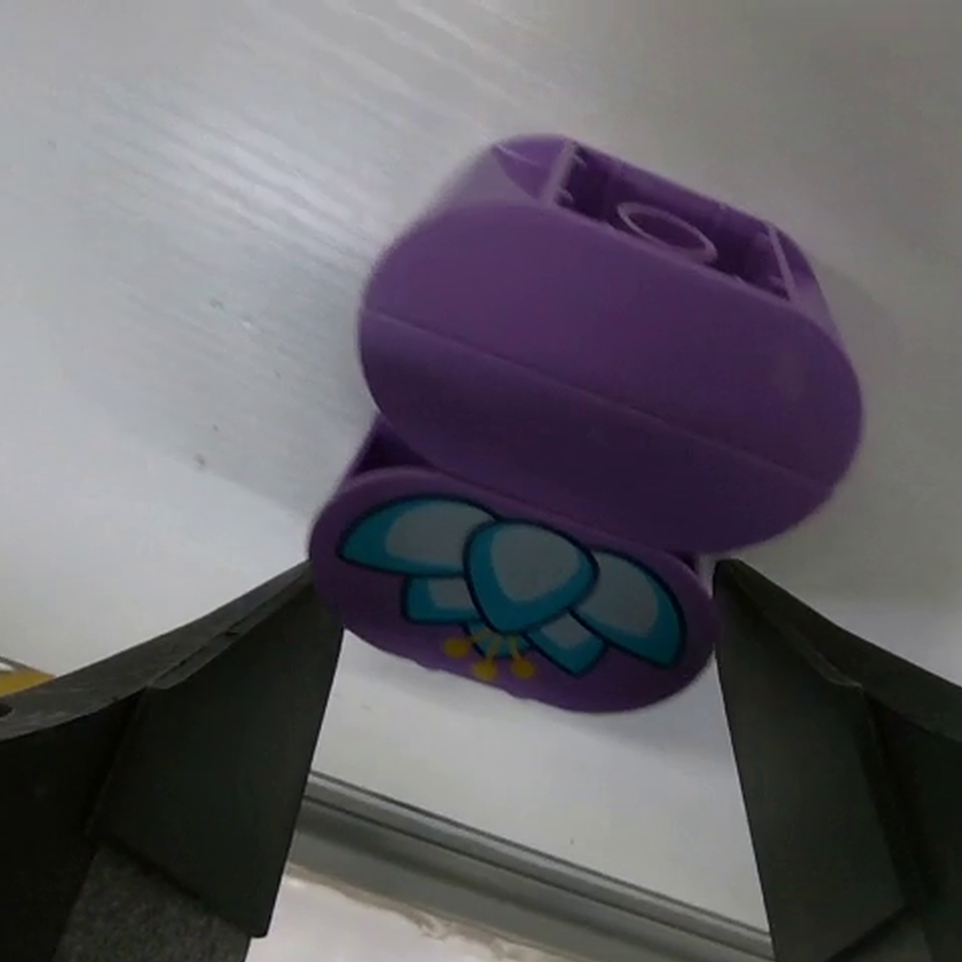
lateral delta fingertips to the small purple lego at (611, 376)
In centimeters, please.
1.2 cm right
